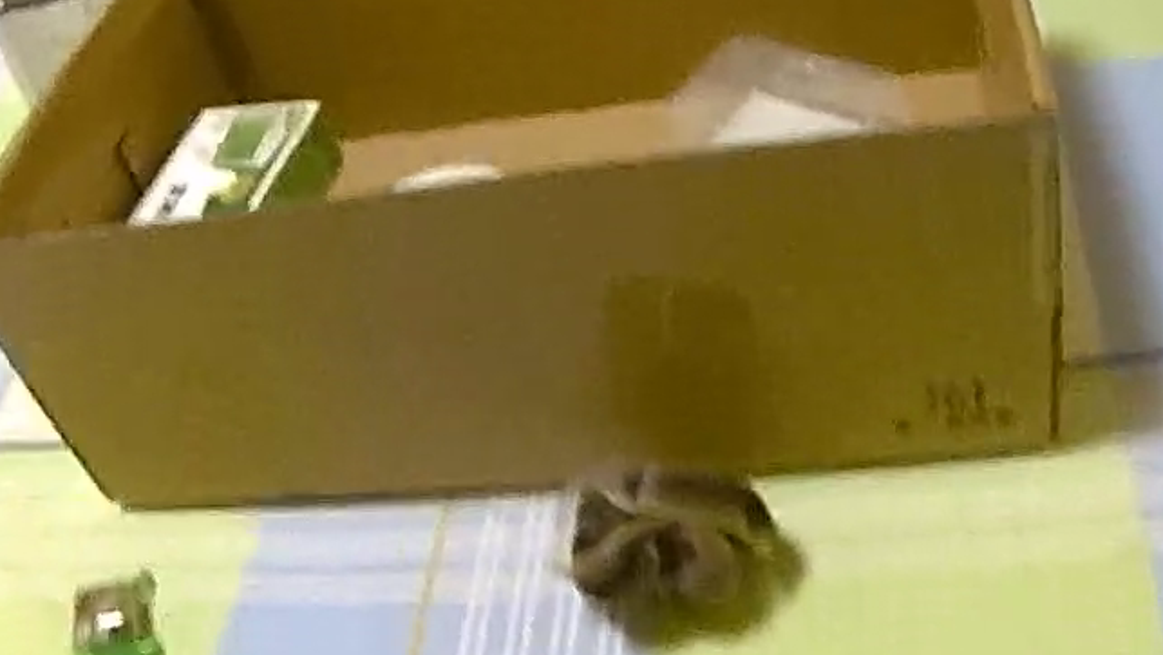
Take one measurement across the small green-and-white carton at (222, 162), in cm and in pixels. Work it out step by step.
Actual span ≈ 7.3 cm
Edge pixels: (157, 171), (340, 146)
Apparent span = √((340 - 157)² + (171 - 146)²) = 185 px
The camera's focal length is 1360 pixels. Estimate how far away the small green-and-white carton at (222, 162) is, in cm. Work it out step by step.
Depth = focal length × actual span / apparent span = 1360 × 7.3 / 185 = 53.7 cm
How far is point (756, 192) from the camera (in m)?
0.346
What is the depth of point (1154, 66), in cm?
53.9
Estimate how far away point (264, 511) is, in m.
0.464
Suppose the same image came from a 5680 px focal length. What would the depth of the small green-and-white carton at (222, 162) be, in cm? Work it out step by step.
Depth = focal length × actual span / apparent span = 5680 × 7.3 / 185 = 224.1 cm
